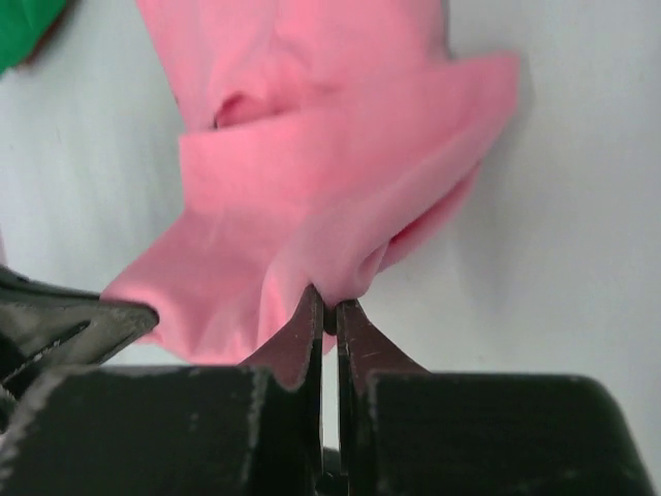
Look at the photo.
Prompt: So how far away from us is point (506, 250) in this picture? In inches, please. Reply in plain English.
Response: From where the picture was taken, point (506, 250) is about 8.7in away.

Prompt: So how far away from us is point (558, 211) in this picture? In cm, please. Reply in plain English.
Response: Point (558, 211) lies at roughly 20.3cm from the camera.

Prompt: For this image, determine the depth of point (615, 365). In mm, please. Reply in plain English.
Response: The distance from the camera to point (615, 365) is 200mm.

